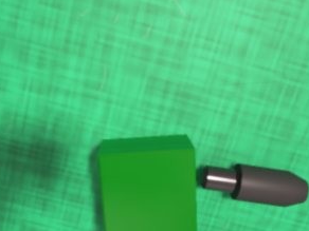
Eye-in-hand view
Operator: How far is the plug at pixel (256, 184) from me, looking through this camera? (in inches)
Robot: Around 5.6 inches
Operator: So how far away from us is the block at pixel (148, 195) in this picture? (in inches)
Robot: Around 5.1 inches
Operator: In the actual world, the plug at pixel (256, 184) is how far from the block at pixel (148, 195)? (in inches)
Robot: Around 1.7 inches
Operator: What's the camera's distance to the surface at (303, 67)? (in inches)
Robot: Around 5.9 inches
Operator: Estimate depth: the surface at (251, 21). (in inches)
Robot: Around 5.7 inches
Operator: I want to know how far the surface at (76, 3) is from the camera. (in inches)
Robot: Around 5.5 inches
Operator: The surface at (243, 194) — depth? (in inches)
Robot: Around 5.6 inches
Operator: How far is the surface at (152, 74) from where the picture was taken? (in inches)
Robot: Around 5.8 inches
